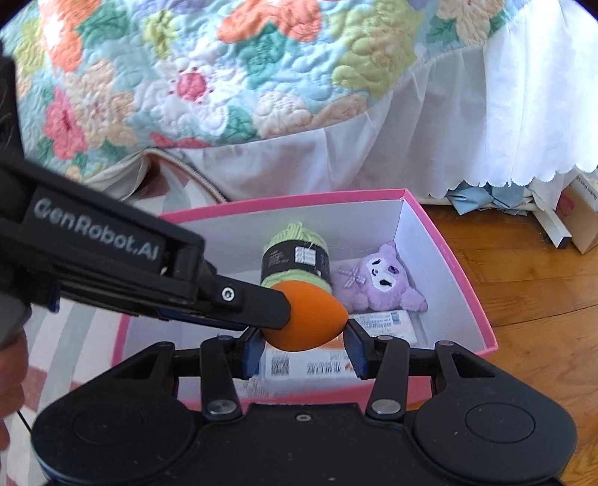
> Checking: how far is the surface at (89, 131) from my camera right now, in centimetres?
30.1 centimetres.
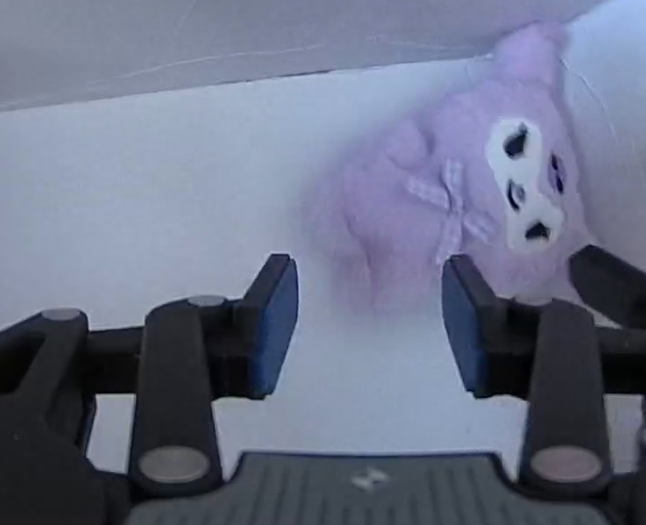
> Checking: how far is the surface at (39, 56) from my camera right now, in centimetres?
15.3 centimetres.
